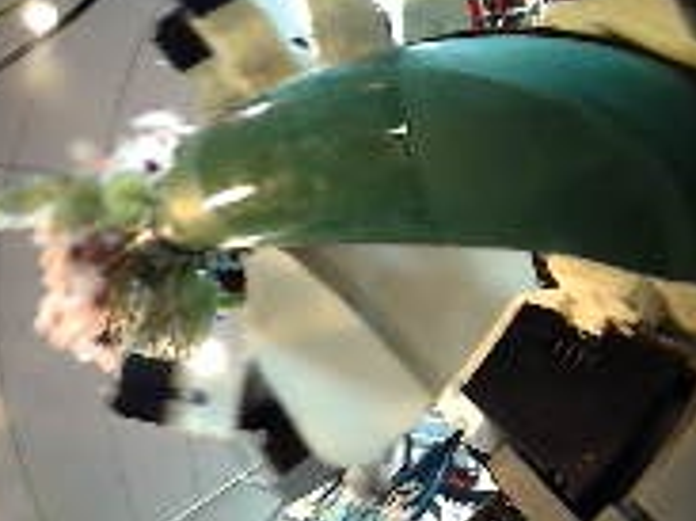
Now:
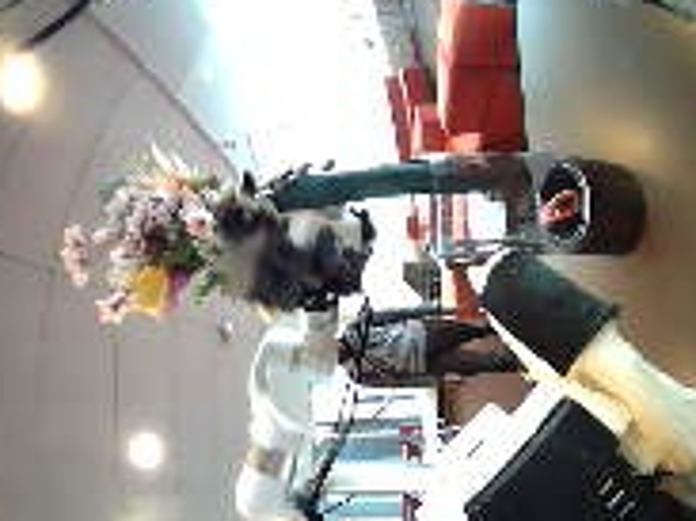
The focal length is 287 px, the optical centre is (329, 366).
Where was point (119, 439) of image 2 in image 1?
[184, 344]
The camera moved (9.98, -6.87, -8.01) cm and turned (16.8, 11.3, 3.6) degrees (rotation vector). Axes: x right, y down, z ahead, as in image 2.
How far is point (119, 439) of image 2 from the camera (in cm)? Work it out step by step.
Match in image 1: (184, 344)
Lens distortion: too large to triangulate
Depth by eye ≈ 167.8 cm
